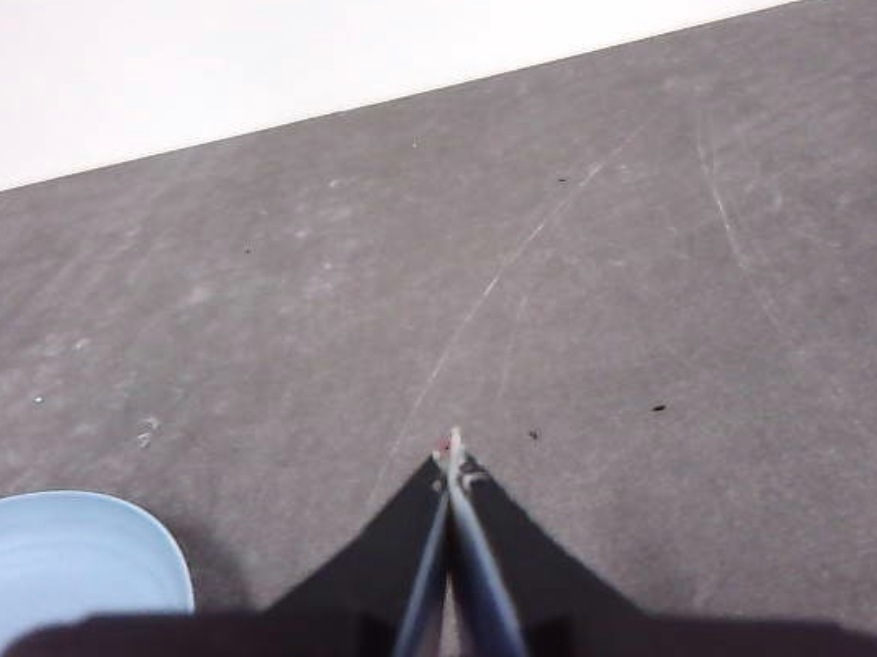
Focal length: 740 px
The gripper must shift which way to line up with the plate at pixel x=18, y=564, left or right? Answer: left
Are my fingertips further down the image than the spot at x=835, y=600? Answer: no
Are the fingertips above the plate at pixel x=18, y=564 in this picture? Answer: yes
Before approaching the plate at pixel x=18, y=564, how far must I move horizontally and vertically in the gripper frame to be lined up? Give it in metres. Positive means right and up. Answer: (-0.175, -0.126)
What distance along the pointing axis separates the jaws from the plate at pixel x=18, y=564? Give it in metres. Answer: 0.131
